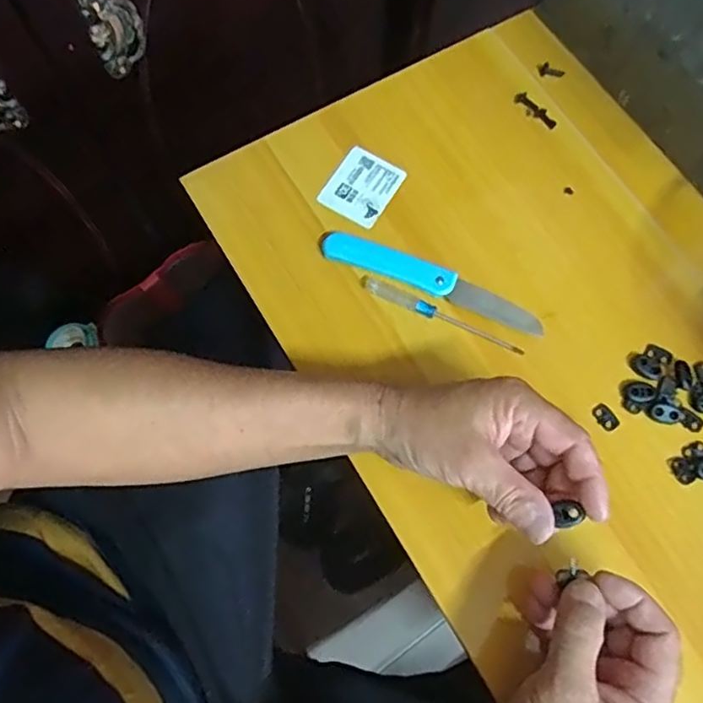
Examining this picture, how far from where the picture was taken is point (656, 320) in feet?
1.496

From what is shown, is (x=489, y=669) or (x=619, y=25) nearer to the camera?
(x=489, y=669)

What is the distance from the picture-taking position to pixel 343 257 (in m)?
0.458

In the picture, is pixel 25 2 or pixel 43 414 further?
pixel 25 2

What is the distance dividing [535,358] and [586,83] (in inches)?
9.96

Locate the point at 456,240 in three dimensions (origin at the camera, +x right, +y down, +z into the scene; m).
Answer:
(0.079, -0.084, 0.473)

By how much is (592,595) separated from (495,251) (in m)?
0.246

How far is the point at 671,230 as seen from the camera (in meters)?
0.480

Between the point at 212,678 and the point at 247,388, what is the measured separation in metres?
0.208

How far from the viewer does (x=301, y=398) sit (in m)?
0.371

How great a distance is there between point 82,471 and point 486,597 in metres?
0.262

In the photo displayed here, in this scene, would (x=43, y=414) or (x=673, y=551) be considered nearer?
(x=43, y=414)

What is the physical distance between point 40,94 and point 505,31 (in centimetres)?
39.7

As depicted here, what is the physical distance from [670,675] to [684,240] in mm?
311

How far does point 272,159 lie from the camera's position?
0.486 metres

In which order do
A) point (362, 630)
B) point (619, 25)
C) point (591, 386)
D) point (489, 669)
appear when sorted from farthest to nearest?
point (362, 630), point (619, 25), point (591, 386), point (489, 669)

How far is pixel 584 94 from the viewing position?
1.718 ft

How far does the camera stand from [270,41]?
2.184ft

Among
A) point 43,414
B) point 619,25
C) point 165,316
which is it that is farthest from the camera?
point 165,316

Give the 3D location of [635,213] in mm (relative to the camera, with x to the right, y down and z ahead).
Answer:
(221, -108, 485)

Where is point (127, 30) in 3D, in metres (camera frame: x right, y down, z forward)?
(-0.181, -0.258, 0.505)

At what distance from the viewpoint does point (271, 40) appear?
2.182 ft

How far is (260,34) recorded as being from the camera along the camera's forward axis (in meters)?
0.654
